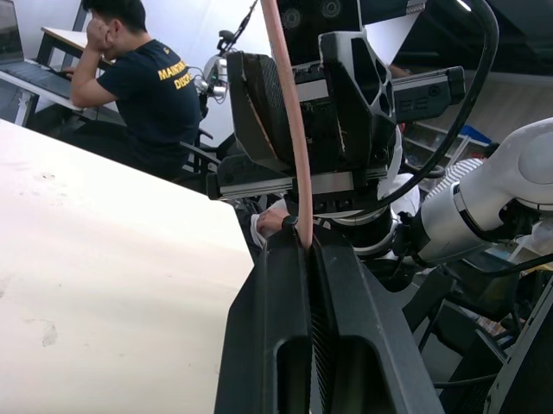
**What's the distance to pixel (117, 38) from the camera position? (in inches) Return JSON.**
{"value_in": 41.9}

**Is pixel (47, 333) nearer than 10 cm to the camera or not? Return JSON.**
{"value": false}

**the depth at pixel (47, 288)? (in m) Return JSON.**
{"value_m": 0.274}

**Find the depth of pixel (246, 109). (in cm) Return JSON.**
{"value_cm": 8.6}

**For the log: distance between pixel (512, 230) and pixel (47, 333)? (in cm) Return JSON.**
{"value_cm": 34.5}

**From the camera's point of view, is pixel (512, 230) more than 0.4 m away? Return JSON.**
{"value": false}

